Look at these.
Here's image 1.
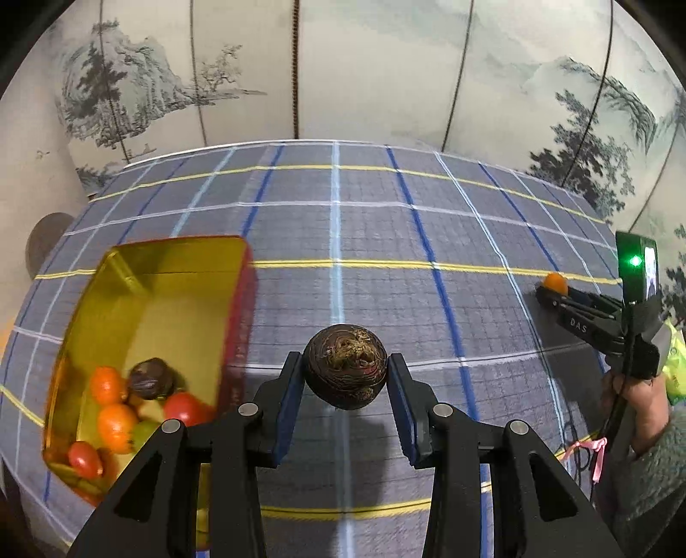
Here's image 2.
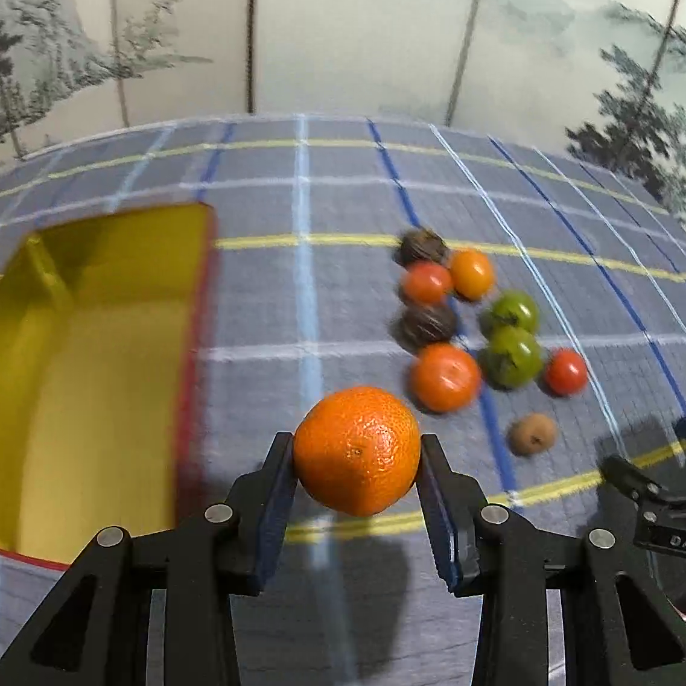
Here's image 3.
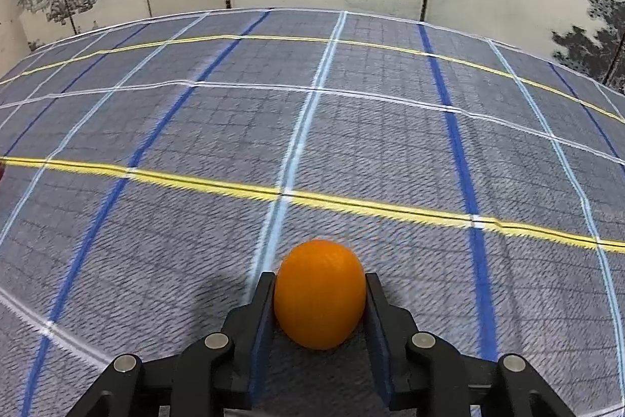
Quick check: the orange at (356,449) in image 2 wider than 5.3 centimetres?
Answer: No
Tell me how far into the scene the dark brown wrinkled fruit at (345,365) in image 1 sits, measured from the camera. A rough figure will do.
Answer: 10 centimetres
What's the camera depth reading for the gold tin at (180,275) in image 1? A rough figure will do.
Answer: 24 centimetres
